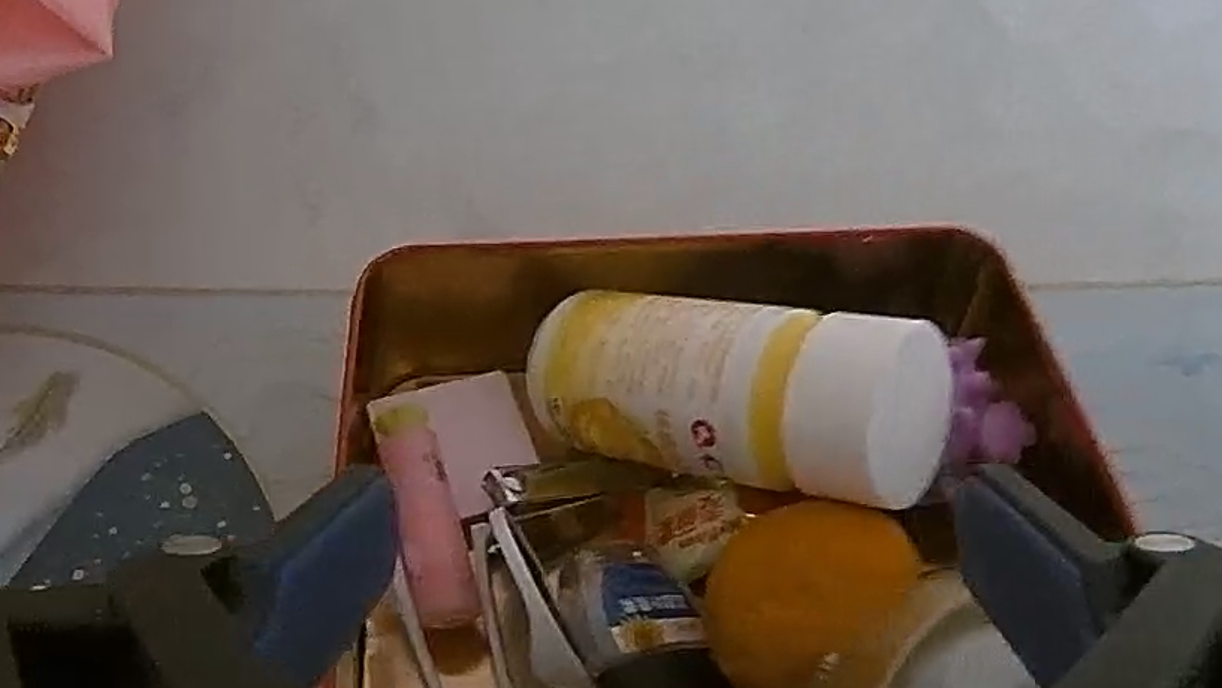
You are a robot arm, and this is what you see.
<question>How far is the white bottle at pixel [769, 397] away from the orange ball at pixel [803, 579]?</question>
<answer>4.2 centimeters.</answer>
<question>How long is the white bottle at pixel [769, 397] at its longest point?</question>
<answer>11.1 centimeters.</answer>
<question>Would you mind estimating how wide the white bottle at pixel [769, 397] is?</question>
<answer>4.3 centimeters.</answer>
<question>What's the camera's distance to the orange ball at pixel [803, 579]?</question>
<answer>23.6 centimeters.</answer>
